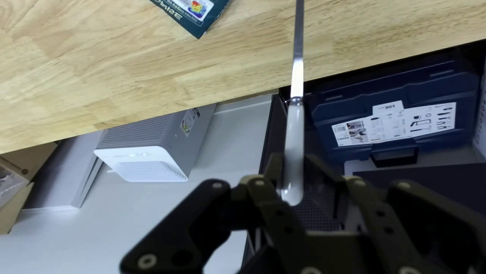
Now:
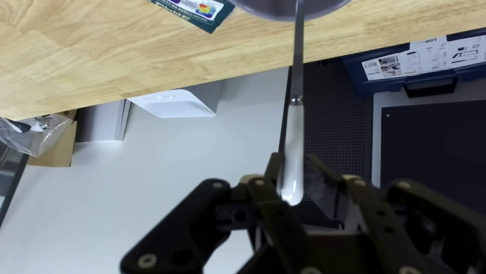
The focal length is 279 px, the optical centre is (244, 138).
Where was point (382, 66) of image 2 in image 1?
[350, 131]
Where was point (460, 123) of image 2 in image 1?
[427, 187]
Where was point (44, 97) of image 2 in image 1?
[10, 126]
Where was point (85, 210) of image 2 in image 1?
out of view
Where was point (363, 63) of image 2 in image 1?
[333, 126]
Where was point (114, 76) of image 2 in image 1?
[93, 98]
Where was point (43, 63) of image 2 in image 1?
[23, 79]
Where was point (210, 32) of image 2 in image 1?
[198, 36]
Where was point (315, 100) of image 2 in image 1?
hidden
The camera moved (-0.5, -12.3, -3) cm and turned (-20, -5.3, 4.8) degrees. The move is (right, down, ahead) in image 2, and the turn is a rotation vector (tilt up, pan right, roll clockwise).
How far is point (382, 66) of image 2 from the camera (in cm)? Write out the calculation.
Same point in image 1: (350, 131)
Lens distortion: small
Without the rotation = (350, 131) rotated by (20, 5.3, -4.8) degrees = (386, 14)
Parallax in y = 14 − 66 = -52 px
Pixels from centre = 14 − 138 = -124 px
Depth = (focal length × move down − pixels from centre × move ahead) ÷ parallax = (279 × (-12.3) − (-124) × (-3)) ÷ (-52) = (-3431.7 − 372) ÷ (-52) = -3803.7 ÷ (-52) = 73.1 cm
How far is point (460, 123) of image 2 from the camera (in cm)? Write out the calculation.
Same point in image 1: (427, 187)
Lens distortion: small
Without the rotation = (427, 187) rotated by (20, 5.3, -4.8) degrees = (468, 71)
Parallax in y = 71 − 123 = -52 px
Pixels from centre = 71 − 138 = -67 px
Depth = (focal length × move down − pixels from centre × move ahead) ÷ parallax = (279 × (-12.3) − (-67) × (-3)) ÷ (-52) = (-3431.7 − 201) ÷ (-52) = -3632.7 ÷ (-52) = 69.9 cm
